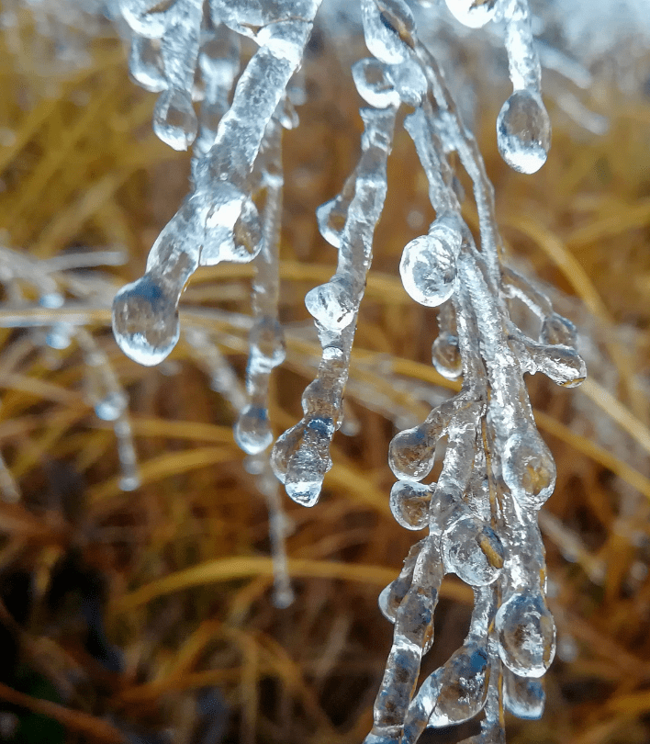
<question>How far is the icicle at (338,321) from me, looking through this camera in cm? Round it.</question>
<answer>11</answer>
<question>Depth to the spot at (431,134), please. Use cm. Round it.</question>
<answer>13</answer>
<question>In this picture, how far from the camera is the bulbous ice bead at (145,321) in cm? Round it.</question>
<answer>10</answer>
<question>Quick one: depth of the hanging ice drop at (431,264) in cm? Round it.</question>
<answer>10</answer>
<question>What depth does the camera see the spot at (184,120) at in cm? Round it.</question>
<answer>13</answer>
<question>Say the depth of the spot at (263,76). Use cm. Round it.</question>
<answer>11</answer>
<question>If you stretched a string from the hanging ice drop at (431,264) straight to the bulbous ice bead at (145,321), how long would it be in cm? Round it.</question>
<answer>3</answer>
